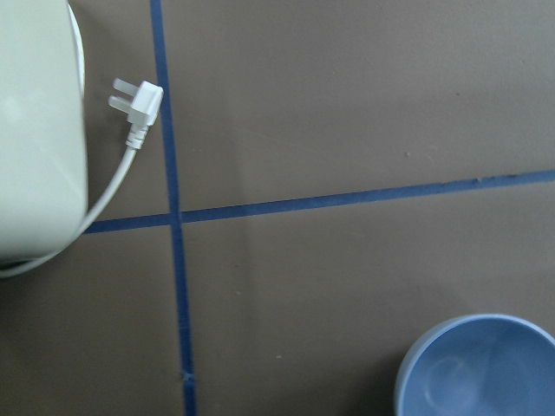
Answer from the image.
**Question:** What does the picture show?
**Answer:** A brown surface crossed by dark blue lines, with a white object and a white plug on a cord at the left and part of a light blue bowl at the bottom right.

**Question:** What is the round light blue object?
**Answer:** A bowl

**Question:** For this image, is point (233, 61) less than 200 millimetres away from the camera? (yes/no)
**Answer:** No.

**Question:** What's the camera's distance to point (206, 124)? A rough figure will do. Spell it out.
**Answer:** Three hundred fifty-two millimetres.

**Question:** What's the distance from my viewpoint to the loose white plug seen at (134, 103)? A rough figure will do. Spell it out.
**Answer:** Three hundred twenty-eight millimetres.

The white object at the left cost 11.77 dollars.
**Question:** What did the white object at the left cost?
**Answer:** It cost 11.77 dollars.

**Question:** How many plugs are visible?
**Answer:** One

